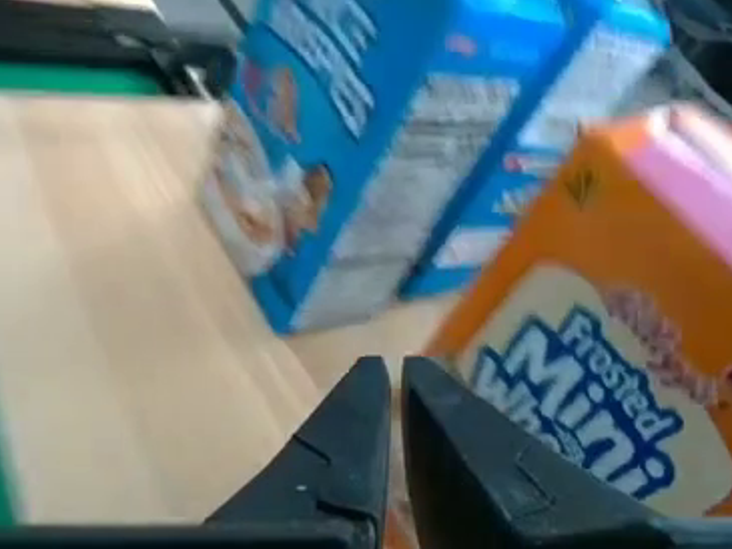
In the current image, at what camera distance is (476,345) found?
0.452 feet

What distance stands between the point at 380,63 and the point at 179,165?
0.119 meters

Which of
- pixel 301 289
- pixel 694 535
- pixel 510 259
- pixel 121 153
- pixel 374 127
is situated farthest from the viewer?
pixel 121 153

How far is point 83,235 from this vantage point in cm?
20.9

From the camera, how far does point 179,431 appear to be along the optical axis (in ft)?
0.589

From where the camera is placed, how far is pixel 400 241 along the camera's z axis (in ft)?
0.663

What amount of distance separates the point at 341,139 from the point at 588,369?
0.090m

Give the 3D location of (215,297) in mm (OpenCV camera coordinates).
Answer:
(-50, 8, 216)

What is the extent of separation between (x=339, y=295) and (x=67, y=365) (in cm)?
8.3

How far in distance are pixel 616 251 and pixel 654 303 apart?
0.035ft

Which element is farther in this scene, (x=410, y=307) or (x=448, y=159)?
(x=410, y=307)

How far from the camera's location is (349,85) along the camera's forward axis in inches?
6.66

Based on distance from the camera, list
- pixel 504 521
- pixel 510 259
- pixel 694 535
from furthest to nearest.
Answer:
pixel 510 259
pixel 504 521
pixel 694 535

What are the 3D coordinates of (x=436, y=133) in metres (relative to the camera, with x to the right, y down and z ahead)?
(0.018, -0.036, 0.168)

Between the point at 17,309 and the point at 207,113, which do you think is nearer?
the point at 17,309

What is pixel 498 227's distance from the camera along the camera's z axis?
236 mm

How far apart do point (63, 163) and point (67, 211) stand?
0.079 ft

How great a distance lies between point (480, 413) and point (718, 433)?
1.77 inches

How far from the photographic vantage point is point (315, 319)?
214 millimetres

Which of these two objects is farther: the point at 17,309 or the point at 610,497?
the point at 17,309

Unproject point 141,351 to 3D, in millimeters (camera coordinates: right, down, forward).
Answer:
(-67, 23, 190)

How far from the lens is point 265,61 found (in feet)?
0.648

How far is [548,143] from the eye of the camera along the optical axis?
8.23 inches
